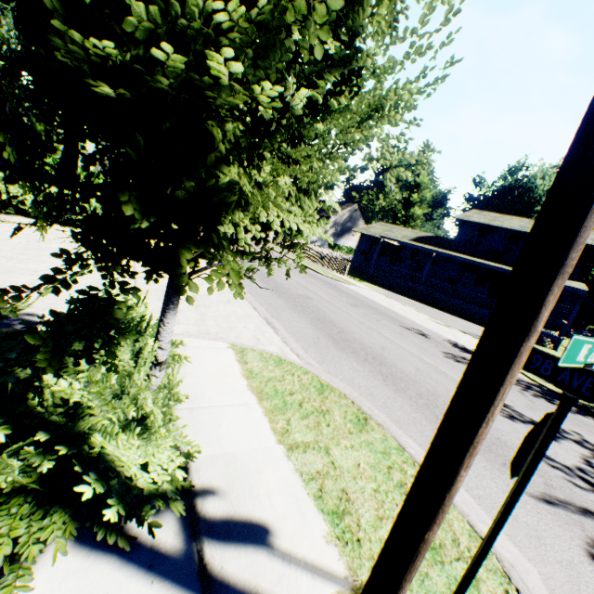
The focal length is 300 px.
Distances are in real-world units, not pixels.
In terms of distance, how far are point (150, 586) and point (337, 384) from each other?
410 centimetres

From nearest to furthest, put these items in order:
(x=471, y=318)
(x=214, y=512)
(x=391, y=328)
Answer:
(x=214, y=512) → (x=391, y=328) → (x=471, y=318)

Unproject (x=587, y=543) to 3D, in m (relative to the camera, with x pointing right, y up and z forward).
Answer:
(3.71, -3.14, 3.78)

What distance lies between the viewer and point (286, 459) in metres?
3.51

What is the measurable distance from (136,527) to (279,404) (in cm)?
241

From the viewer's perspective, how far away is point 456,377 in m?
8.59

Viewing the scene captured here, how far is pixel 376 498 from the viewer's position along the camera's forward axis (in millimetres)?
3350

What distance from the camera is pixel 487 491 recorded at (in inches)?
164

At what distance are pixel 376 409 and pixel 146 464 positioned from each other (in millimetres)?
4015

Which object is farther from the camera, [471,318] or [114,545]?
[471,318]

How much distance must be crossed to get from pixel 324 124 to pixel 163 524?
358 cm

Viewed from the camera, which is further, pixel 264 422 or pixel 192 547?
pixel 264 422

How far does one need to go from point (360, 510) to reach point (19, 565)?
2779 millimetres

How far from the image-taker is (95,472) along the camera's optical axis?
207 centimetres

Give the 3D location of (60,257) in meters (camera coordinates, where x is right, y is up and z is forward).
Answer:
(-1.56, 0.26, 1.96)

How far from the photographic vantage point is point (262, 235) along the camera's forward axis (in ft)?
6.93

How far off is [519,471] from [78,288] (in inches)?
318

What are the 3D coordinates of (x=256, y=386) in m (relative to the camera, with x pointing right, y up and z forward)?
(-0.66, -1.45, 4.82)

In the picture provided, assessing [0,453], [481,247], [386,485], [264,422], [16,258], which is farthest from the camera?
[481,247]

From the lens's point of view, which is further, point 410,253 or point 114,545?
point 410,253

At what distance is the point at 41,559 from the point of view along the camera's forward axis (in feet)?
6.59

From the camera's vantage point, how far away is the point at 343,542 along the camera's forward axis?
9.02ft

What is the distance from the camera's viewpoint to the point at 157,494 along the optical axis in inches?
97.3
